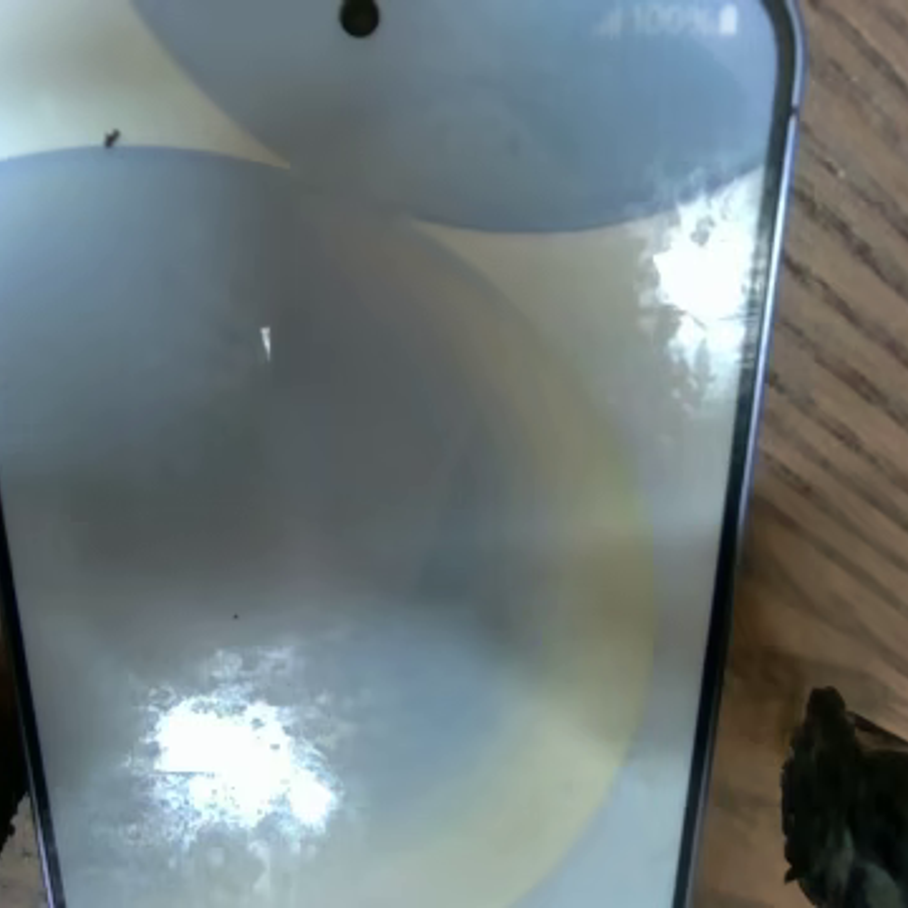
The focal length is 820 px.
**Question:** Tell the distance of the fingers tips to the slim rectangular phone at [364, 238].
[a] 2 centimetres
[b] 6 centimetres
[c] 3 centimetres
[d] 1 centimetre
**Answer:** b

